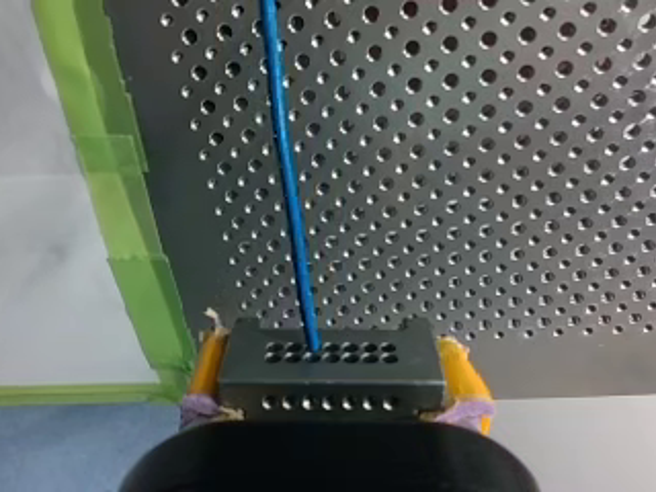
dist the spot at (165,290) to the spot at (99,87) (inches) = 5.9
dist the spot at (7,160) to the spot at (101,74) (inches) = 3.9
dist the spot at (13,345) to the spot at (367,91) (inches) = 14.0
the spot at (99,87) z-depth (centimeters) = 36.5
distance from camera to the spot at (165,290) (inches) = 17.6
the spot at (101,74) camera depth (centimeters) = 36.0
